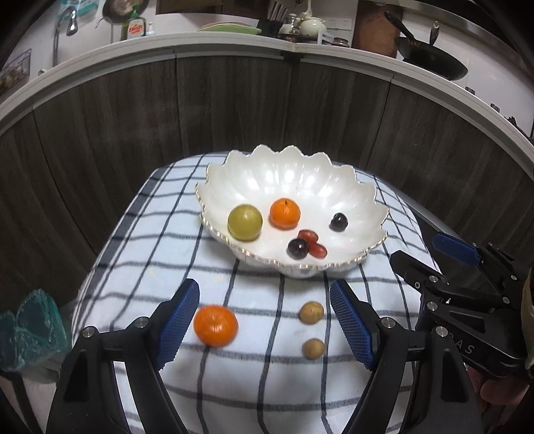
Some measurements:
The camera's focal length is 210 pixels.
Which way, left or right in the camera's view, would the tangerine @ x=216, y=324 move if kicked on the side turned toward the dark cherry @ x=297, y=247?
Left

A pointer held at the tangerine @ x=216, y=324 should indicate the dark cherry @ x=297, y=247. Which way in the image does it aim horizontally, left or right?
Right

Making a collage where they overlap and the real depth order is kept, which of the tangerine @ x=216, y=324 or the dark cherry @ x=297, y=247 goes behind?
The dark cherry

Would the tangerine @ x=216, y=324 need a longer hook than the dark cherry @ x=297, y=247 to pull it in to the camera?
No

